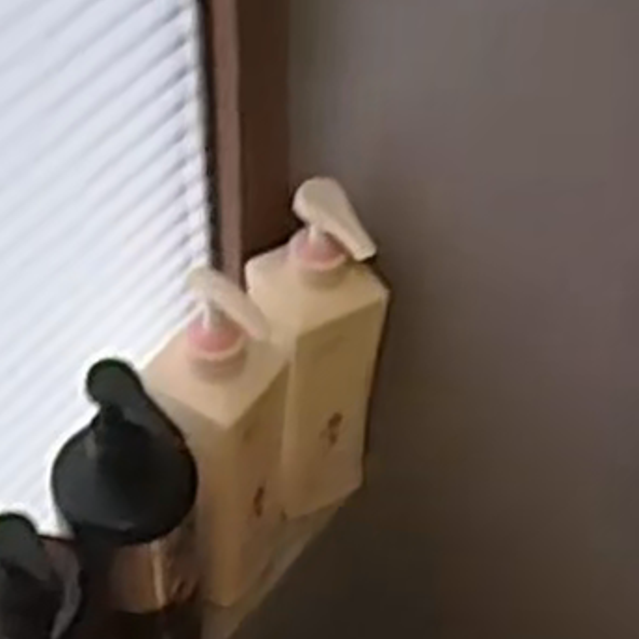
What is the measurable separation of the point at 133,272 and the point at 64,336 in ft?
0.197

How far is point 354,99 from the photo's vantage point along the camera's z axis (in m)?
0.908

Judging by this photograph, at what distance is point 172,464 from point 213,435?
0.041 metres

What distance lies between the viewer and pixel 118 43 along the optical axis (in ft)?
2.405

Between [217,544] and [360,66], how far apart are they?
0.313m

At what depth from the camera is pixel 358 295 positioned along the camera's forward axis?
879 mm

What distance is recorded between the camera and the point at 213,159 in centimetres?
85.0

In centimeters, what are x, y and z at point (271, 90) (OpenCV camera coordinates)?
(-2.8, -13.0, 82.7)

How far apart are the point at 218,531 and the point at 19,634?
0.548ft

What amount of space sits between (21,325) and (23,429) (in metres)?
0.073

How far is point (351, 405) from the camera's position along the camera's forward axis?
3.174 feet

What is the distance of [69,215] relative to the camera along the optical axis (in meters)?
0.768

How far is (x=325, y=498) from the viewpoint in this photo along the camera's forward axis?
100.5 centimetres

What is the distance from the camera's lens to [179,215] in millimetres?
853

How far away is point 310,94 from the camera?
899 mm

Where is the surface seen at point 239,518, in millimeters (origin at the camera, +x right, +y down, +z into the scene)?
(-51, 127, 896)

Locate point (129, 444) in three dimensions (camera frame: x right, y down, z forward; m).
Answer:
(-0.103, 0.068, 0.768)
